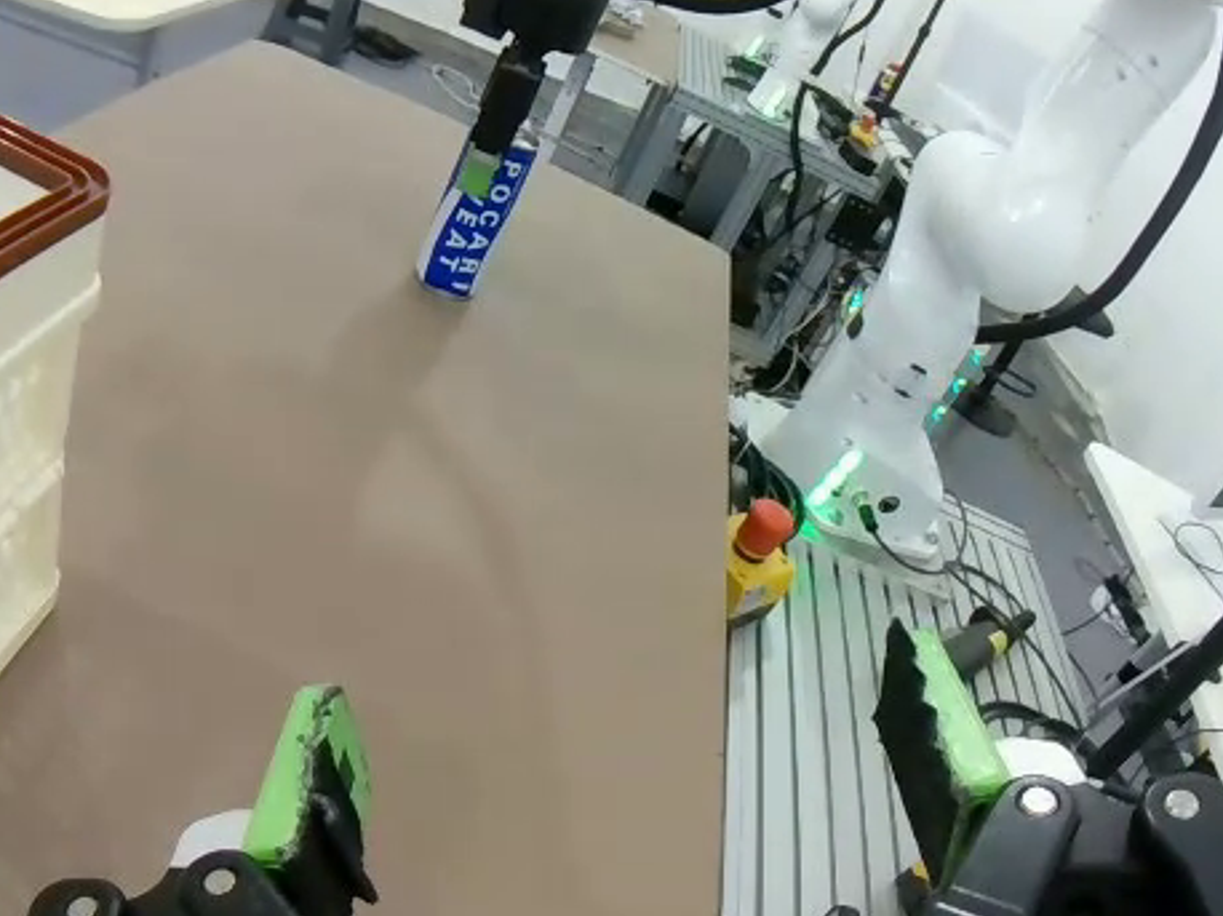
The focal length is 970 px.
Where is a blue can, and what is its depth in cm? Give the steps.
Position in the image: (481, 190)
Opposite edges: (444, 195), (505, 223)
Span in the image = sqrt((505 - 444)**2 + (223 - 195)**2) = 67 px
True span ~ 4.9 cm
Distance from the camera = focal length * true span / span in the image = 970 * 4.9 / 67 = 70.9 cm
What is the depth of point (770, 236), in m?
2.69
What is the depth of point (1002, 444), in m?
3.23
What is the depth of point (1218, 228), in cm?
305.9
